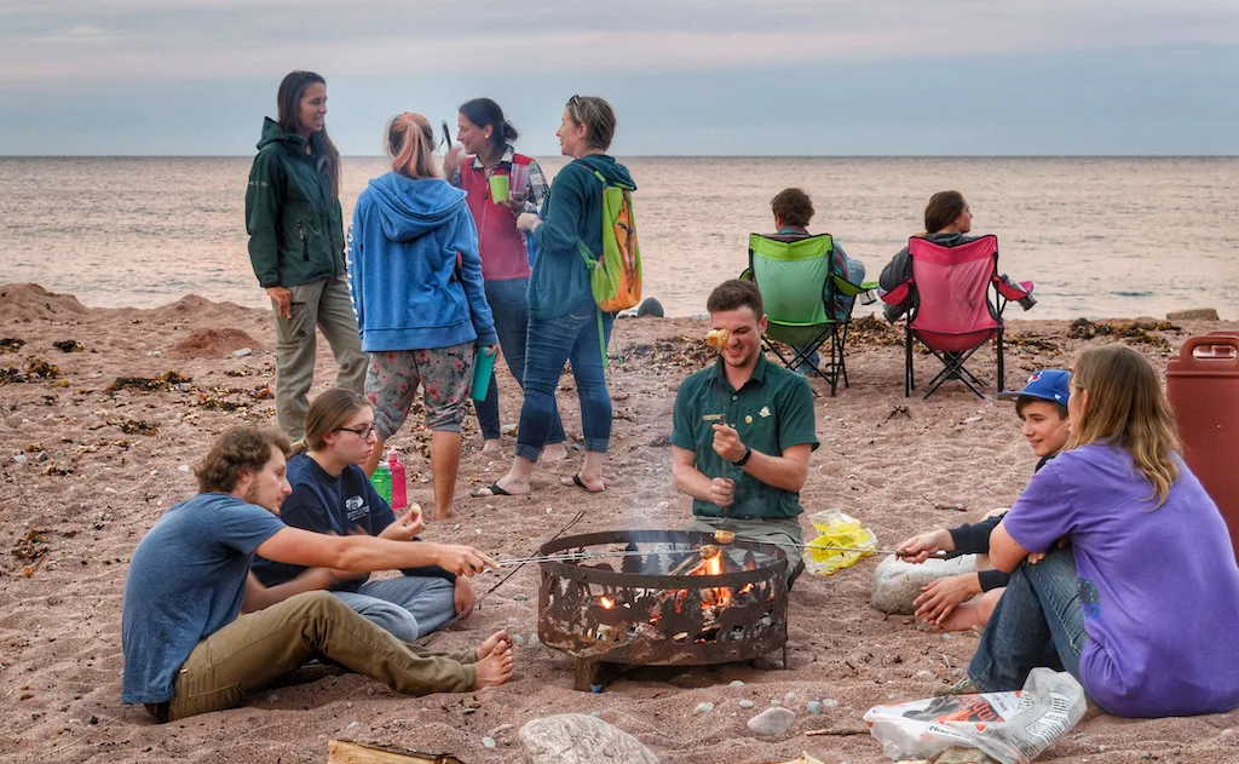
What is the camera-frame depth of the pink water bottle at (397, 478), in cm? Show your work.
Edge pixels: (393, 447), (402, 509)
Actual size parallel to the image plane ≈ 33.6 cm
Size in pixels = √((402 − 393)² + (509 − 447)²) = 63 px
Focal length ≈ 1250 px
Distance from the camera = focal length × actual size ÷ size in pixels = 1250 × 33.6 ÷ 63 = 666.7 cm
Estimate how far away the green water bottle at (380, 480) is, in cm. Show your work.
Edge pixels: (384, 459), (389, 505)
Actual size parallel to the image plane ≈ 24.4 cm
Size in pixels = √((389 − 384)² + (505 − 459)²) = 46 px
Distance from the camera = focal length × actual size ÷ size in pixels = 1250 × 24.4 ÷ 46 = 663.0 cm
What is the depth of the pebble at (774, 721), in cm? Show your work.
Edge pixels: (747, 721), (794, 721)
Actual size parallel to the image plane ≈ 14.1 cm
Size in pixels = 794 − 747 = 47 px
Distance from the camera = focal length × actual size ÷ size in pixels = 1250 × 14.1 ÷ 47 = 375.0 cm
